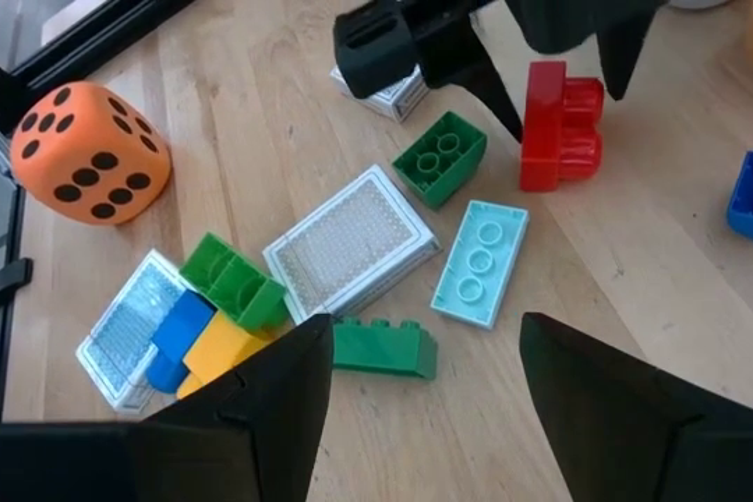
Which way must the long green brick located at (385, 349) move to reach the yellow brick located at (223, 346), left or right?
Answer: left
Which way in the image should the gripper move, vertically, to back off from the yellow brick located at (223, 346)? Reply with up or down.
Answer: up
